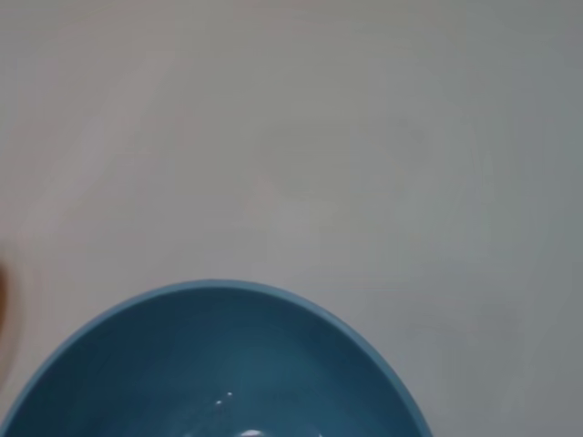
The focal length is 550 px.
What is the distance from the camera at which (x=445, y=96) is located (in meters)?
0.347

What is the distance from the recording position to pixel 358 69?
1.235 ft

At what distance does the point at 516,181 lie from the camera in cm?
30.4

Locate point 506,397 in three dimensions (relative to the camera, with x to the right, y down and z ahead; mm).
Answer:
(92, 79, 247)

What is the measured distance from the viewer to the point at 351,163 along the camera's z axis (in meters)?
0.335

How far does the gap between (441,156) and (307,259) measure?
100 millimetres

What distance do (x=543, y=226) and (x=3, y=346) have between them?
0.304 m

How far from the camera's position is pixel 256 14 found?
433 mm

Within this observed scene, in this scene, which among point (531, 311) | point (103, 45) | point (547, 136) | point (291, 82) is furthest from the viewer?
point (103, 45)

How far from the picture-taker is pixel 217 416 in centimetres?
24.5

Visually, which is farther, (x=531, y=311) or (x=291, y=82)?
(x=291, y=82)

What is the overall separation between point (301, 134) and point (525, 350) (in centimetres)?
18.4

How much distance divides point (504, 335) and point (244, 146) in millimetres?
195

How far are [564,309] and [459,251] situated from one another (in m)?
0.055

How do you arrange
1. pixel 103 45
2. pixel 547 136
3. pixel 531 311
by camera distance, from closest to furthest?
pixel 531 311
pixel 547 136
pixel 103 45

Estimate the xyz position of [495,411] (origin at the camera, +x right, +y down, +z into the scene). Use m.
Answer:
(0.087, 0.084, 0.244)

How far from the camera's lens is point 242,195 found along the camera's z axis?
340mm

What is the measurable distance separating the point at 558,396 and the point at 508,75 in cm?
19.7

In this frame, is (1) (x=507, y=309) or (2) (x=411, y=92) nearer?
(1) (x=507, y=309)

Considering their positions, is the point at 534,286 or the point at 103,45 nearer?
the point at 534,286

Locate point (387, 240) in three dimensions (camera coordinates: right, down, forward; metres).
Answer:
(0.049, 0.011, 0.301)

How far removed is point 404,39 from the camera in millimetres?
382

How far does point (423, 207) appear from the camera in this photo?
308mm
